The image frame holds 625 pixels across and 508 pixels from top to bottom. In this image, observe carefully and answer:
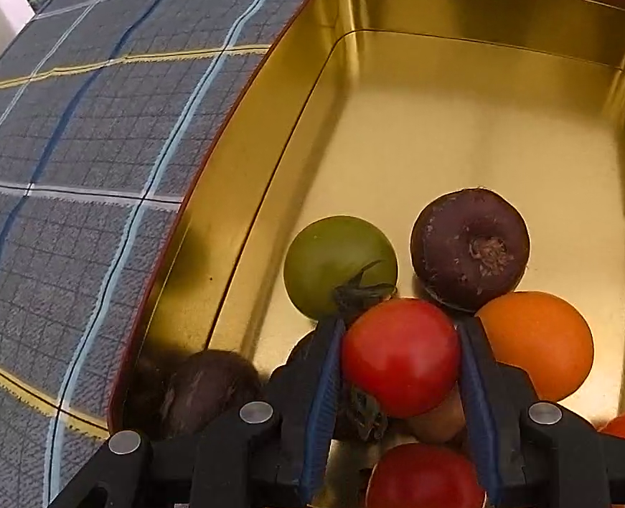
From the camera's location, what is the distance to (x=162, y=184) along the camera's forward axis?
21.2 cm

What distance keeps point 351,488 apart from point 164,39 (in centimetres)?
29.4

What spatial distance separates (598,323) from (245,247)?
14.3cm

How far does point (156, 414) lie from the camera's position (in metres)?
0.125

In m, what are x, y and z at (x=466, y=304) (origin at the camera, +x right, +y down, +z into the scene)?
(0.049, 0.017, 0.135)

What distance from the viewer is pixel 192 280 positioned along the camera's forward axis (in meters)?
0.149

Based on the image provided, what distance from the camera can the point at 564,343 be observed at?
0.362 feet

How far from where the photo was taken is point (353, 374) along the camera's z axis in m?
0.102

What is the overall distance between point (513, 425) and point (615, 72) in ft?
0.698

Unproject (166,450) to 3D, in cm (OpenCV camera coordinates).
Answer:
(-3.0, 3.8, 7.6)

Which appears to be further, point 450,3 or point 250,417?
point 450,3

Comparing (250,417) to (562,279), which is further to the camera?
(562,279)

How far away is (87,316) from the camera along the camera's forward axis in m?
0.188

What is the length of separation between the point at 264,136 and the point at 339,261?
7.2 cm

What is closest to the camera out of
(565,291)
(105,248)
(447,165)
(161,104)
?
(565,291)

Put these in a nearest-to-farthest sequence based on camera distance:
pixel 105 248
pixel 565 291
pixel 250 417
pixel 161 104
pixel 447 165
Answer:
pixel 250 417 < pixel 565 291 < pixel 447 165 < pixel 105 248 < pixel 161 104

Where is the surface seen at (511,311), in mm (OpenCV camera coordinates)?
(57, 18, 118)

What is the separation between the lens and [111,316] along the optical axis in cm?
18.5

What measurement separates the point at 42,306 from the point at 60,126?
5.13 inches

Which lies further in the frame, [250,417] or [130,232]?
[130,232]

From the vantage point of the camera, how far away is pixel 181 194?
0.676ft

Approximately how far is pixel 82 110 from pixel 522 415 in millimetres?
300

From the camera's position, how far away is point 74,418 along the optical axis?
6.49 inches
